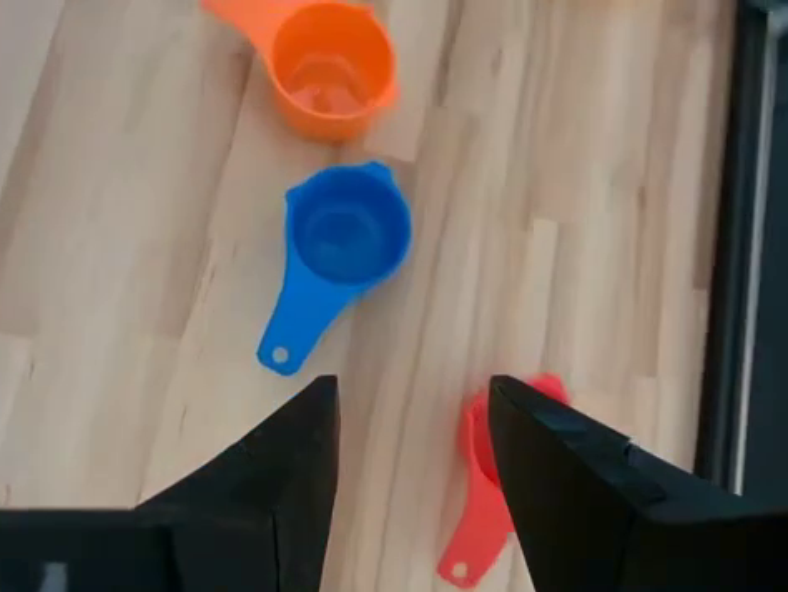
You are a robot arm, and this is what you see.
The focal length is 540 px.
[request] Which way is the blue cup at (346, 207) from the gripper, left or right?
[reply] left
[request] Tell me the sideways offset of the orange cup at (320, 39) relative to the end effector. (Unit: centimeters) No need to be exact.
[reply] left 5
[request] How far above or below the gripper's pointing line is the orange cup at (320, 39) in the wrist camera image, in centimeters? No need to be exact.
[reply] up 10
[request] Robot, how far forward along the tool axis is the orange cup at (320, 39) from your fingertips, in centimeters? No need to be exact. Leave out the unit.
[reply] 32
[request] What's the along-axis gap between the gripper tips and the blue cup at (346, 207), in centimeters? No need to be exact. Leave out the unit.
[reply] 28
